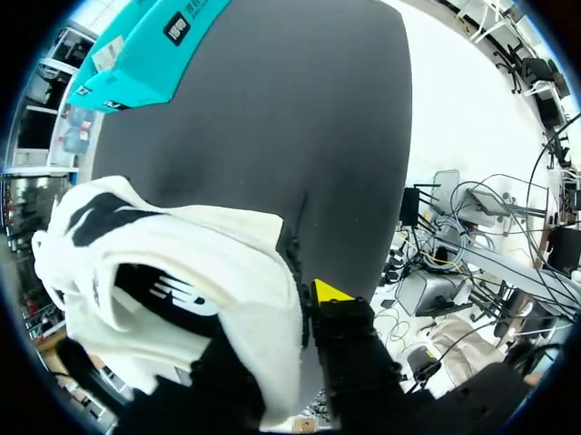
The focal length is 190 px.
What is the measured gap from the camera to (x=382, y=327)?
1086 millimetres

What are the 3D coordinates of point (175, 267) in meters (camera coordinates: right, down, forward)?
(-0.050, 0.023, 0.067)

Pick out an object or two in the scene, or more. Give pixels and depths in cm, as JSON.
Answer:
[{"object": "shoe", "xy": [172, 272], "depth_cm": 6.7}]

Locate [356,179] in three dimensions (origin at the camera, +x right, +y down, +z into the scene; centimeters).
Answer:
(8.5, -4.7, 25.2)

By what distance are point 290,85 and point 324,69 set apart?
0.064 metres

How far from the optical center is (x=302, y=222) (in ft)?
0.861

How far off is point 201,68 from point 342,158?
29.8 cm

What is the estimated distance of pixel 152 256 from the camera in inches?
2.55

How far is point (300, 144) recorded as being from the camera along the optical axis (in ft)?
0.819

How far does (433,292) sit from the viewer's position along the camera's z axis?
0.702 m

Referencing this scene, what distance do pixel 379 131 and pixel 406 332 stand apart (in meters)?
1.527

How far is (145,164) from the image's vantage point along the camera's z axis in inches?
10.36

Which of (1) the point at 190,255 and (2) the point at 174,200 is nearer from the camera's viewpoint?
(1) the point at 190,255

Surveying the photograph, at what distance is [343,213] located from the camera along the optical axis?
0.258 m

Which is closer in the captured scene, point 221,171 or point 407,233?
point 221,171

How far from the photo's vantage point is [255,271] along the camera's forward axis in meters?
0.078

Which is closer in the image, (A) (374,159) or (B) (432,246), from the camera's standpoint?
(A) (374,159)

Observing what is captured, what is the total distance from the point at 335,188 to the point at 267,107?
0.153 meters
